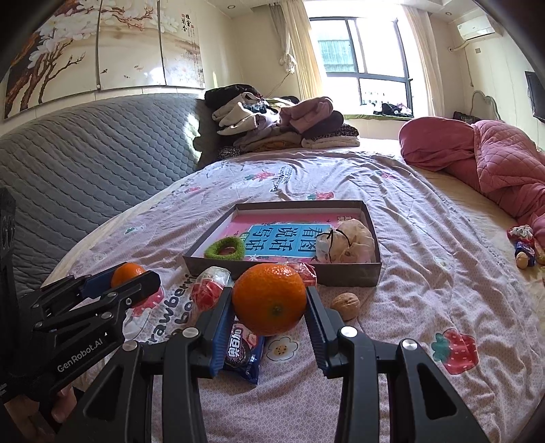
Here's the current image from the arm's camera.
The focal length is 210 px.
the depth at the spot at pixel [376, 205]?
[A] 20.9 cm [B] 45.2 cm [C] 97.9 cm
[B]
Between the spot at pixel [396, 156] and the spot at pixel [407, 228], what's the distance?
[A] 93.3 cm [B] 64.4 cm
[B]
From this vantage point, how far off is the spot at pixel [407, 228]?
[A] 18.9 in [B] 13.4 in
[B]
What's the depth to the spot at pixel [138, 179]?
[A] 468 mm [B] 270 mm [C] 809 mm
[C]
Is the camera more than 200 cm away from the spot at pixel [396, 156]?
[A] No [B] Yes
[A]
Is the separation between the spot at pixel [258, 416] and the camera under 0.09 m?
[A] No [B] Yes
[A]
